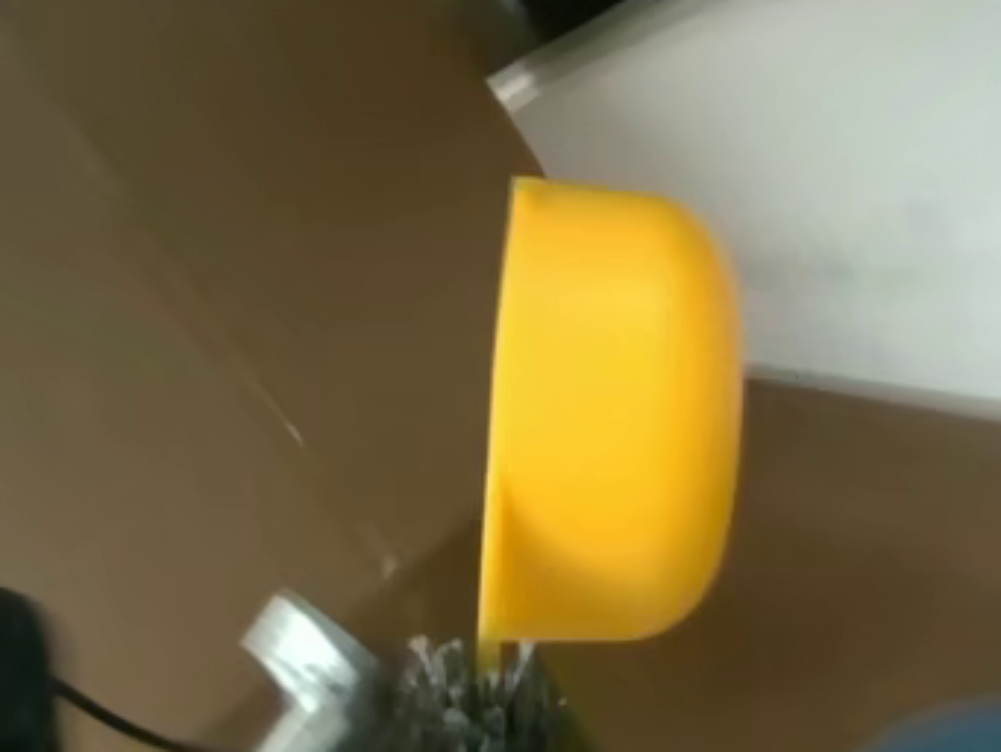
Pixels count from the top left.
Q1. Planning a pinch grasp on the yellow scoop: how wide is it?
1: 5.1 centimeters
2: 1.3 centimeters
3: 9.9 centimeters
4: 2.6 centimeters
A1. 4

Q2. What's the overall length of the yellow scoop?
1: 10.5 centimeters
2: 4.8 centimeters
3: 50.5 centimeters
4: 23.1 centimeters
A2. 2

